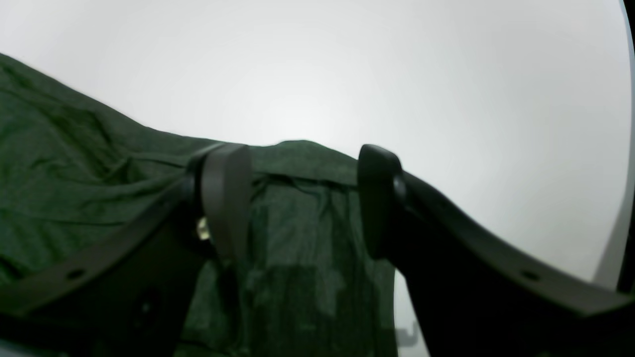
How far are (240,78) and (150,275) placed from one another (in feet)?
0.64

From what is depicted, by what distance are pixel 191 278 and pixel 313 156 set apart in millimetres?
141

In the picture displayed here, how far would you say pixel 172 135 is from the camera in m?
0.22

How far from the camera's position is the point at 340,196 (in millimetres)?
210

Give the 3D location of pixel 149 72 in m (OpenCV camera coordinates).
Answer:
(-0.137, -0.087, 0.220)

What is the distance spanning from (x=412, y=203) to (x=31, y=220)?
267 mm

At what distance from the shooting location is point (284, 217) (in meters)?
0.21

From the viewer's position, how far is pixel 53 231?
0.650ft

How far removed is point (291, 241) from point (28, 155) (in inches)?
8.20

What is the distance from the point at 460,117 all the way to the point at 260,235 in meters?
0.20

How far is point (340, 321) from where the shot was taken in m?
0.21

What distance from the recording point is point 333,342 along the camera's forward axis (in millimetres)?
206

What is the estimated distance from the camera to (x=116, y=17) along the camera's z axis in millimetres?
222

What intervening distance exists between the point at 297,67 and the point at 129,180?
0.525 feet

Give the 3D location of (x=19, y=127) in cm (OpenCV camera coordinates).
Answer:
(-22.7, -3.9, 20.3)

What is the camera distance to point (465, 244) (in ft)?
0.20

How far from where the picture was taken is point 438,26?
0.804ft

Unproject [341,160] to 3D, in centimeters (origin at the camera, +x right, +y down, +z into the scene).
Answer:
(1.9, -1.4, 21.2)
